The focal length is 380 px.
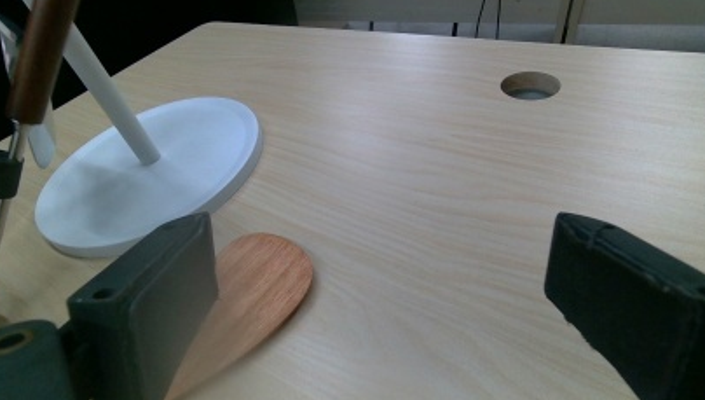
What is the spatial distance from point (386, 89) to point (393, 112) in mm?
42

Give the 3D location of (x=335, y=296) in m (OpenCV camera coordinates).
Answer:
(-0.010, 0.057, 0.225)

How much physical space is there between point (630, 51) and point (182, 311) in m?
0.431

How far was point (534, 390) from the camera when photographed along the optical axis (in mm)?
172

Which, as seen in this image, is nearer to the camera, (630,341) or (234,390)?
(630,341)

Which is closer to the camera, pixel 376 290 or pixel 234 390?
pixel 234 390

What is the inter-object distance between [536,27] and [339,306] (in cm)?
139.2

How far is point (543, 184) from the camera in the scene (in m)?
0.258

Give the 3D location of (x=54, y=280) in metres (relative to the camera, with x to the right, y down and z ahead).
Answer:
(-0.221, 0.060, 0.276)

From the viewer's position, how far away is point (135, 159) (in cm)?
35.2

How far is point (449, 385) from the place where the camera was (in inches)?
7.08

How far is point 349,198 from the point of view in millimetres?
282

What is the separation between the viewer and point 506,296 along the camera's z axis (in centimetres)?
20.7

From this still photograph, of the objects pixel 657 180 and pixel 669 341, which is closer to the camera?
pixel 669 341

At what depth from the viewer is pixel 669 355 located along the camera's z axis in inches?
2.44

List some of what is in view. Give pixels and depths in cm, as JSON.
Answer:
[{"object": "wooden spatula", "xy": [257, 290], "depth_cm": 22.9}]

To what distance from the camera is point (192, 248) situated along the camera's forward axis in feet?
0.263

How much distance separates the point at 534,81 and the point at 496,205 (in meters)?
0.166
